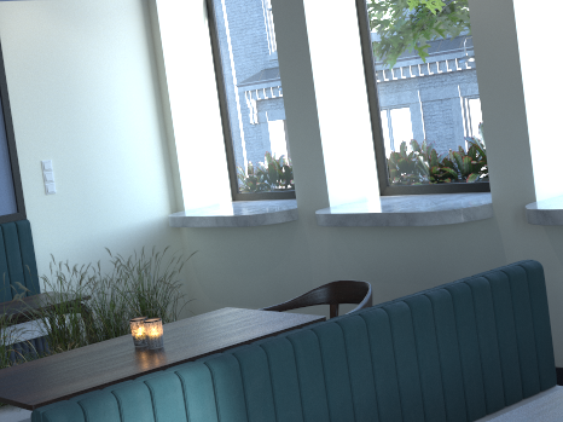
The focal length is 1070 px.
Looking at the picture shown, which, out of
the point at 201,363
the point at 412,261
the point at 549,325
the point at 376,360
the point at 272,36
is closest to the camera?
the point at 201,363

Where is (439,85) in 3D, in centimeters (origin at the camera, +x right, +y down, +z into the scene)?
(99, -79, 681)

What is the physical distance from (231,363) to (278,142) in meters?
4.91

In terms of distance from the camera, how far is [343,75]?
711cm

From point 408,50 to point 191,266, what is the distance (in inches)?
98.2

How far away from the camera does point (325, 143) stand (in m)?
6.99

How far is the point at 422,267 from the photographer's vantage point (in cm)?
649

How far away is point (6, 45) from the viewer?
737 centimetres

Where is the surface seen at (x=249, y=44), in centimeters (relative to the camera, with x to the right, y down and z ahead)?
(-24, -127, 811)

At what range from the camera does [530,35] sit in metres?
5.80

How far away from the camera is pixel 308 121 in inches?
277

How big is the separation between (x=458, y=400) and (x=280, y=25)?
3759 mm

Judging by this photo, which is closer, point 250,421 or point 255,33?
point 250,421

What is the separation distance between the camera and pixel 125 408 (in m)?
2.98

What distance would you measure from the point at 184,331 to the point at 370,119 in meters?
2.97

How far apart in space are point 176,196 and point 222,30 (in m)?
1.34

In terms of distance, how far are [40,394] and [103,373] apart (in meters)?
0.30

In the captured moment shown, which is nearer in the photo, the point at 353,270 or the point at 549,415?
the point at 549,415

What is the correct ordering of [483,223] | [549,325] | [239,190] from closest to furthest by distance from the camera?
1. [549,325]
2. [483,223]
3. [239,190]

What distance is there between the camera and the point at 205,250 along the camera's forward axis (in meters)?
8.10

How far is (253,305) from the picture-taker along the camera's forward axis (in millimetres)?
7776

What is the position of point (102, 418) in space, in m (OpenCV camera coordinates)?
(-0.49, 0.57, 2.93)

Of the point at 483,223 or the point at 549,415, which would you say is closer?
the point at 549,415
